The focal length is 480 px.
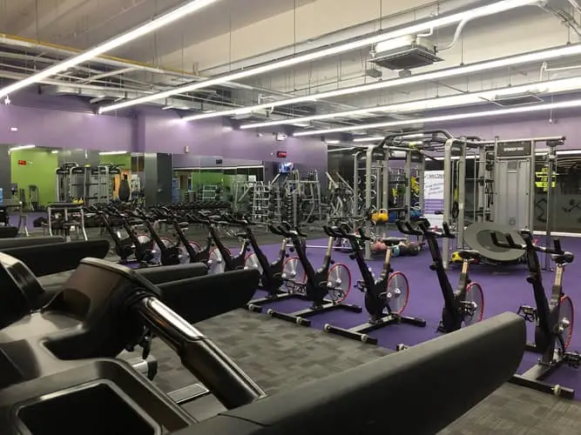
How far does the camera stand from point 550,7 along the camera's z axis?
7.02m

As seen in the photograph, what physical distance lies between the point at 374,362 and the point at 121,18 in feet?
30.3

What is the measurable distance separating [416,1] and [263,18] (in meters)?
2.60

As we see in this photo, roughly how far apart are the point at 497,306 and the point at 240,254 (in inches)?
132

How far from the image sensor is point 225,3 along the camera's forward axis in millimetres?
7609

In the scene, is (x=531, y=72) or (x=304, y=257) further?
(x=531, y=72)

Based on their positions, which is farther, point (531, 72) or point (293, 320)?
point (531, 72)

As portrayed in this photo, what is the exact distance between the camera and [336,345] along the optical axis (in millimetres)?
4391

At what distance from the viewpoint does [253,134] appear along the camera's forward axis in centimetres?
1639

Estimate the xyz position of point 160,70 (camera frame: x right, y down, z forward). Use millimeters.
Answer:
(-2469, -2792, 9094)

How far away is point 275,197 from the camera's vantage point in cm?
1467

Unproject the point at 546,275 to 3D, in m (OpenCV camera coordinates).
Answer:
(4.33, 0.98, 8.09)

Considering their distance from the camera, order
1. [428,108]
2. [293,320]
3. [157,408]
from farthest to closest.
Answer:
[428,108] → [293,320] → [157,408]

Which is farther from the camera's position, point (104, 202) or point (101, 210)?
point (104, 202)

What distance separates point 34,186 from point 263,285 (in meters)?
9.42

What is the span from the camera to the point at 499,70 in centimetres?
1130

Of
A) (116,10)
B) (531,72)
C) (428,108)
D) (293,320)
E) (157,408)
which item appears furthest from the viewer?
(428,108)

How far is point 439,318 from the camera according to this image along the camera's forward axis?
534cm

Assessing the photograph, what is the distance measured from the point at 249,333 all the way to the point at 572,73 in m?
10.9

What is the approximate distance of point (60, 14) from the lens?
8.39 meters

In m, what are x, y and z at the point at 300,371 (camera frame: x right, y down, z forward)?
(0.08, 1.20, 3.74)

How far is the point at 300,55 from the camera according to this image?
264 inches

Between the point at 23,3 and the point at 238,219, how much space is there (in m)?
5.30
